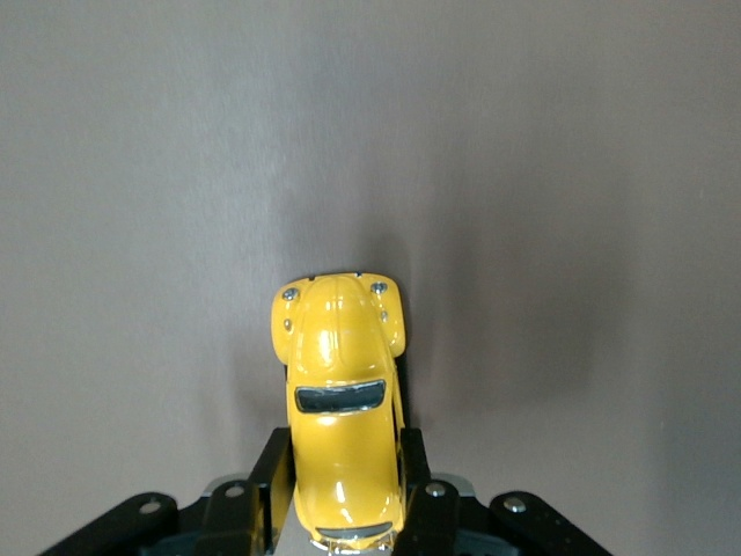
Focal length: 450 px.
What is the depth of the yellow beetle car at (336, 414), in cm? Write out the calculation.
Actual span ~ 3.9 cm
Endpoints: (288, 420), (401, 406)
Span in the image = sqrt((401 - 288)**2 + (420 - 406)**2) = 114 px
Distance = focal length * actual span / span in the image = 450 * 3.9 / 114 = 15.4 cm
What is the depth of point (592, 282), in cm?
17.3
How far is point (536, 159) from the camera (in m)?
0.167
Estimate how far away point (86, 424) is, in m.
0.175
